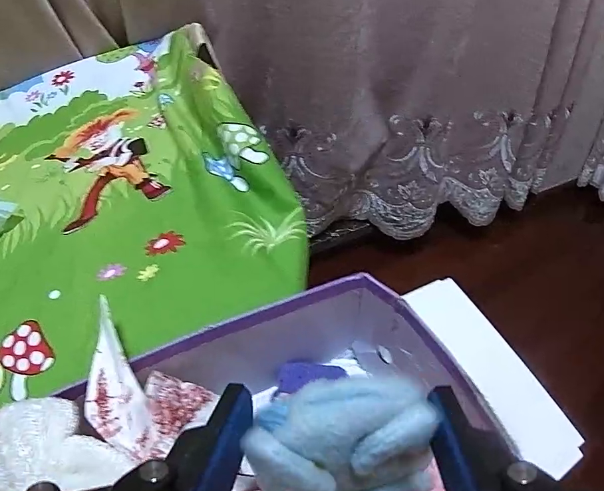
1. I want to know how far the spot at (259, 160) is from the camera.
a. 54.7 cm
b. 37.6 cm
b. 37.6 cm
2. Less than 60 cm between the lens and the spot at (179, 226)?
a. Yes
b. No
a. Yes
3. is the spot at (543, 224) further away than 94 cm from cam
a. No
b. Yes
b. Yes
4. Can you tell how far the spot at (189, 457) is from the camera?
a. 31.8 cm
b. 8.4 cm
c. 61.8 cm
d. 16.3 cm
b. 8.4 cm
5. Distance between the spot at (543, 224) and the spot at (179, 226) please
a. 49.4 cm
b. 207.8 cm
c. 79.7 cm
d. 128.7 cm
d. 128.7 cm
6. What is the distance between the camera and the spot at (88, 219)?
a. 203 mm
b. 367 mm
b. 367 mm
